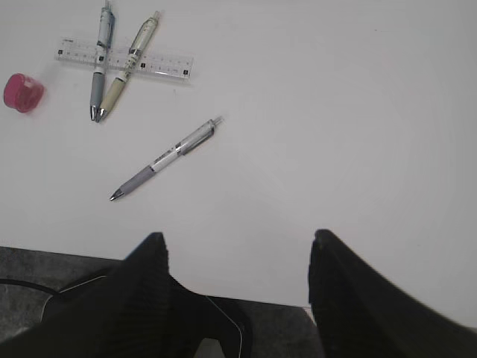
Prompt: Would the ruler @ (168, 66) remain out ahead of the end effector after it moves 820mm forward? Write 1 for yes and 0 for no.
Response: 0

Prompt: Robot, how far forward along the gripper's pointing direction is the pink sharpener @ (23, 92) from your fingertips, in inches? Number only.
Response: 12.1

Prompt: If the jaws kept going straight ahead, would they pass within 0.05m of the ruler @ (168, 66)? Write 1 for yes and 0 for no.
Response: 0

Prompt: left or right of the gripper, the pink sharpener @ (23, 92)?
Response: left

